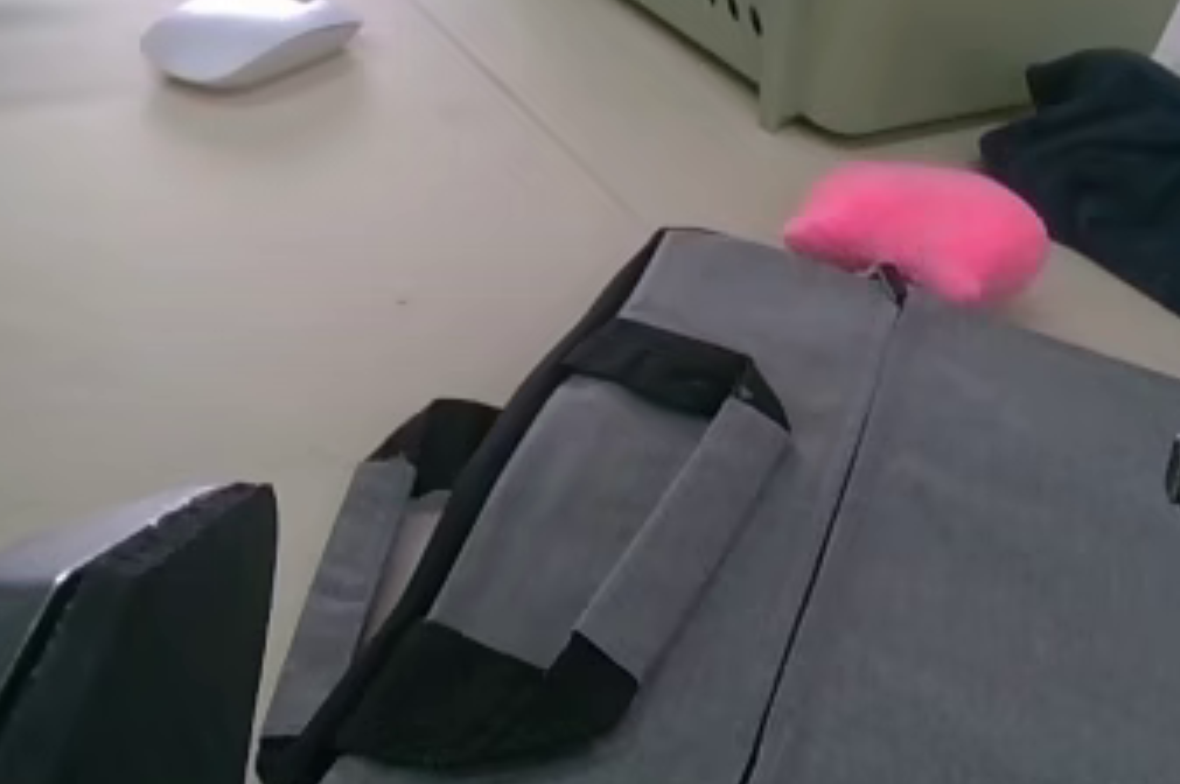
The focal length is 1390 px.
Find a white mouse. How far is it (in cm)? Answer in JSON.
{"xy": [250, 33], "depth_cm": 61.3}
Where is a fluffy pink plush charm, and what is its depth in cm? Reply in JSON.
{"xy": [950, 229], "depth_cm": 51.6}
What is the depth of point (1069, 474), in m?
0.410
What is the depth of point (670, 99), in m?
0.649
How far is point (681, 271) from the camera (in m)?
0.462
